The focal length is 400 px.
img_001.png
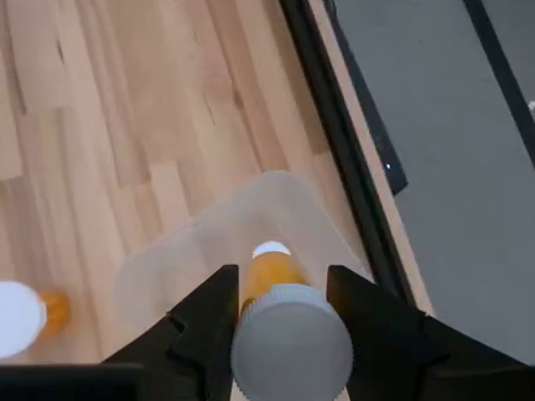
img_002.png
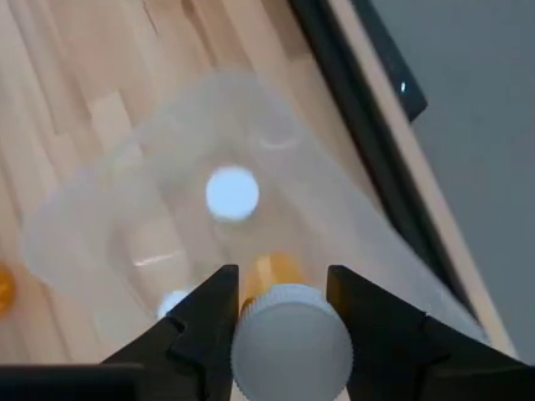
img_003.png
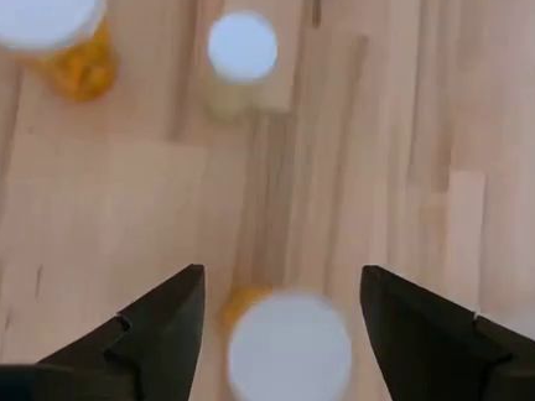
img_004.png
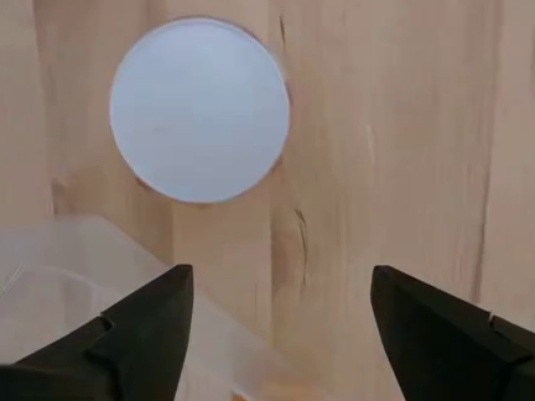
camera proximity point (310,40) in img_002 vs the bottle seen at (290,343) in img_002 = The bottle seen at (290,343) in img_002.
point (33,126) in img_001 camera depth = 327 millimeters.
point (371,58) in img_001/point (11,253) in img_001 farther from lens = Point (371,58) in img_001.
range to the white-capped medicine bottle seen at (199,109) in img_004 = 98 millimeters.
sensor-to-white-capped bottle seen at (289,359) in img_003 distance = 139 millimeters.
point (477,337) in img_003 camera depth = 67 millimeters.
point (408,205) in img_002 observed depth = 266 millimeters.
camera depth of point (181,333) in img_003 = 79 millimeters.
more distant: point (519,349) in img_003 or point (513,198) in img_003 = Point (513,198) in img_003.
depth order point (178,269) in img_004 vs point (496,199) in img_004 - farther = Point (496,199) in img_004.
